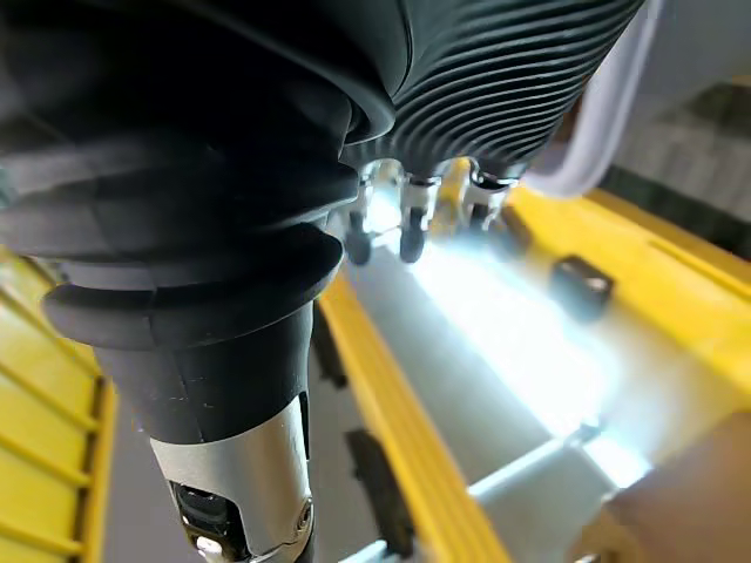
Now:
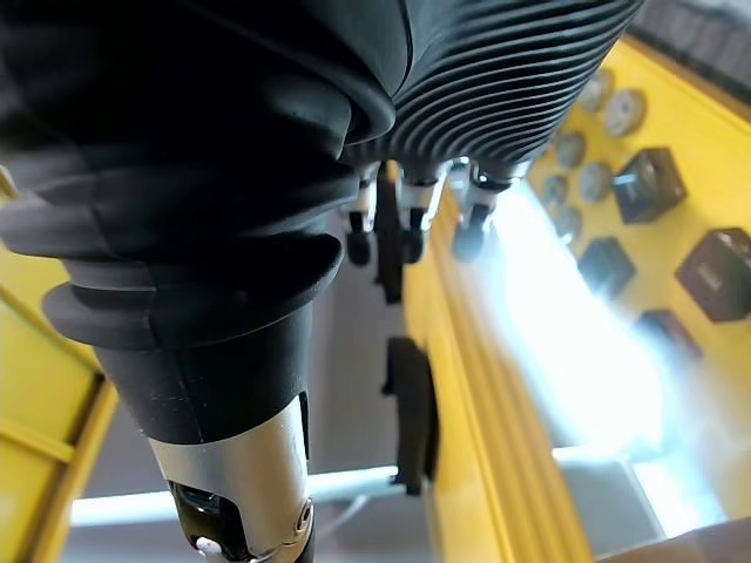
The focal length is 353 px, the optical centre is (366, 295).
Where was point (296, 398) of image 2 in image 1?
on the gripper
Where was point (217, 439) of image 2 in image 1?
on the gripper
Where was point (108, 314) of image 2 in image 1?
on the gripper
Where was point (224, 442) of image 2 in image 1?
on the gripper
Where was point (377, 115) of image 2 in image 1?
on the gripper
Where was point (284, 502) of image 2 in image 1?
on the gripper
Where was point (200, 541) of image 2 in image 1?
on the gripper
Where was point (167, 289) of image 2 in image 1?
on the gripper
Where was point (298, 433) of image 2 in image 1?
on the gripper
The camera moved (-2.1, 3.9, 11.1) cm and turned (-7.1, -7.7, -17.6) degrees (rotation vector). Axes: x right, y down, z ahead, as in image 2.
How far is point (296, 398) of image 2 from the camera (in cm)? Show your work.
Match in image 1: it moves with the camera, so can't triangulate
Estimated depth ≈ 9.2 cm
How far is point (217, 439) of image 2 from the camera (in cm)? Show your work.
Match in image 1: it moves with the camera, so can't triangulate
Estimated depth ≈ 8.1 cm
